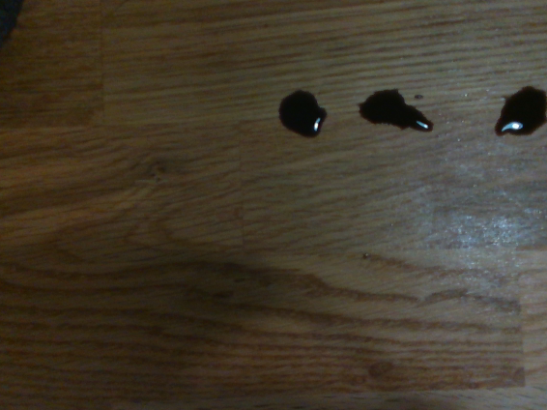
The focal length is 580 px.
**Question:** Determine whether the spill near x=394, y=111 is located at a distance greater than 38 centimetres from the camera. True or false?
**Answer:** False

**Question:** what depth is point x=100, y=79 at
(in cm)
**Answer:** Roughly 20.8 centimetres

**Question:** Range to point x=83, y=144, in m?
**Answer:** Roughly 0.208 metres

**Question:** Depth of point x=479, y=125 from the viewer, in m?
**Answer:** Roughly 0.207 metres

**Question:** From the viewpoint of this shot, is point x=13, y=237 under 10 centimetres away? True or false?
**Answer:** False

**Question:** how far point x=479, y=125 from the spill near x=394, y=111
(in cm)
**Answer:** Roughly 3.0 centimetres

